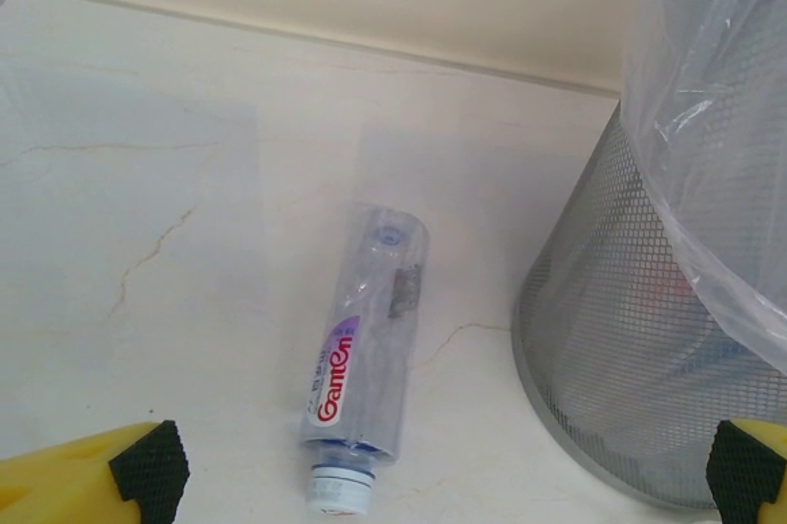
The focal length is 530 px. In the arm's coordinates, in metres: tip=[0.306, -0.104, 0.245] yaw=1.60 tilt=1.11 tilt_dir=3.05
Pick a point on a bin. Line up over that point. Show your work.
Bin: at (610, 359)
Where the gripper would land: below the picture
Offset right in the picture: about 0.133 m
Offset up in the picture: about 0.101 m
Picture right, in the arm's axes = (cos(yaw), sin(yaw)) = (cos(1.60), sin(1.60)) = (-0.029, 1.000)
Picture up, in the arm's axes = (-sin(yaw), cos(yaw)) = (-1.000, -0.029)
Move = offset right * picture right + offset up * picture up = 0.133 * (-0.029, 1.000) + 0.101 * (-1.000, -0.029) = (-0.105, 0.130) m
Goal = tip + move = (0.306, -0.104) + (-0.105, 0.130) = (0.201, 0.026) m
Distance to move = sqrt((-0.105)^2 + 0.130^2) = 0.167 m
Lined up already (within 0.02 m)? 0.167 >= 0.02, so no
